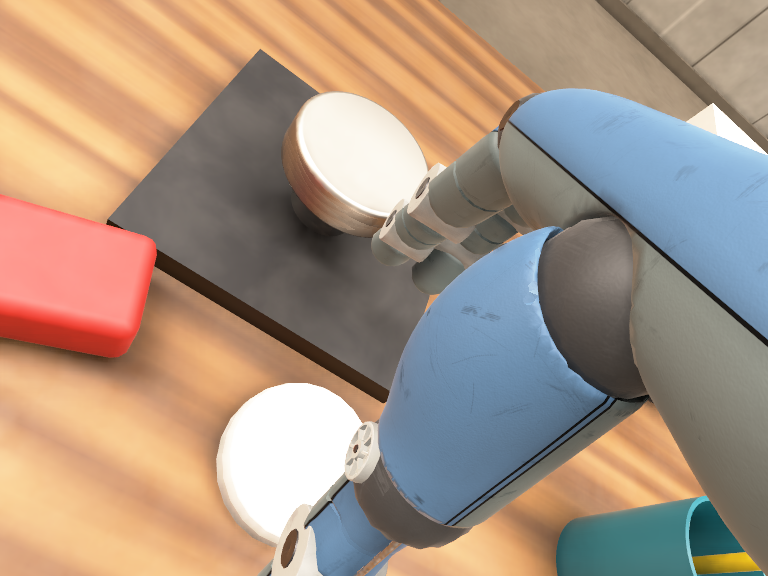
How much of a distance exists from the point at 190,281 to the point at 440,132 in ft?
1.01

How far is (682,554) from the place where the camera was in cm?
32.6

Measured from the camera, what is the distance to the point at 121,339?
278 millimetres

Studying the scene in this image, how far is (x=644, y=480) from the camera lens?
1.596ft

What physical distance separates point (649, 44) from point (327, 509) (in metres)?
4.13

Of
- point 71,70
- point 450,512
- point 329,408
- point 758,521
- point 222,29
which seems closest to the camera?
point 758,521

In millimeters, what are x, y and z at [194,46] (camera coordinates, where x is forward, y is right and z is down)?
(430, -142, -181)

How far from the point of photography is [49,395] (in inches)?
11.03

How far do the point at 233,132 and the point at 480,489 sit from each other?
1.061ft

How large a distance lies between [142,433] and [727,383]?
282 millimetres

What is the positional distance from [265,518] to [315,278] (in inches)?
5.86

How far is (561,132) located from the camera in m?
0.15

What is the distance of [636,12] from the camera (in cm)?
350.7

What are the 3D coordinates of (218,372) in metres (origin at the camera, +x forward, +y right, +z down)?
(0.330, -0.095, 0.049)

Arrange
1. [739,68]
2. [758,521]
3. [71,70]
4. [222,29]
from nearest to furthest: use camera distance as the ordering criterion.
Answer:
[758,521] < [71,70] < [222,29] < [739,68]

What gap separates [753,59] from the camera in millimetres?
3512

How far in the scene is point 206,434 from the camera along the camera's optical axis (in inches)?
12.26

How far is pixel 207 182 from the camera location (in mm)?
361

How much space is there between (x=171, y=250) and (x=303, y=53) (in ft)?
0.82

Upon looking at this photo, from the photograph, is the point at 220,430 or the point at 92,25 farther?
the point at 92,25

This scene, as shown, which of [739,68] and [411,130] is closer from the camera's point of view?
[411,130]

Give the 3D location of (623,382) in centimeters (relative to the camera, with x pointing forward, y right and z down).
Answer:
(11.1, 4.6, 1.8)

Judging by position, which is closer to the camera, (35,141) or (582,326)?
(582,326)
